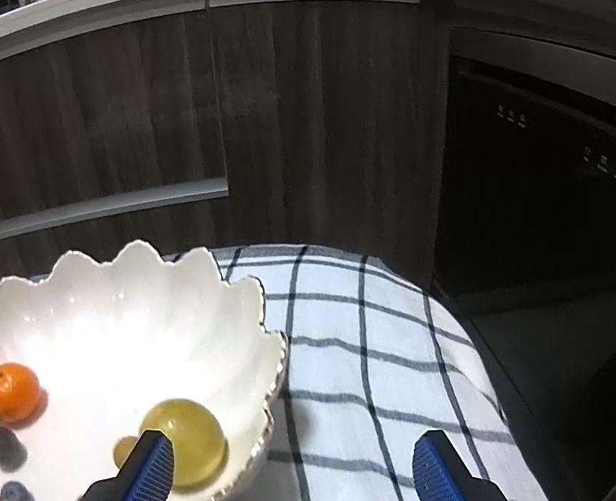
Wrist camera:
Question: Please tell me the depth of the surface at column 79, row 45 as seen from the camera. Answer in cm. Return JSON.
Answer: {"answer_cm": 61.7}

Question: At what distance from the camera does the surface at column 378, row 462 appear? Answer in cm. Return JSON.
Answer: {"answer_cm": 23.0}

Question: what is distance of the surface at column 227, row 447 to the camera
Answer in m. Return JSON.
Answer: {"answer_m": 0.226}

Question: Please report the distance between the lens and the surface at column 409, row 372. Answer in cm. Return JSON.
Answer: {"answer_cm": 29.4}

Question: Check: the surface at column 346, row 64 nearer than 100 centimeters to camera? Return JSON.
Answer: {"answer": true}

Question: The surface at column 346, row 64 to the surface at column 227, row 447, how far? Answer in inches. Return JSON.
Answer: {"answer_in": 26.4}

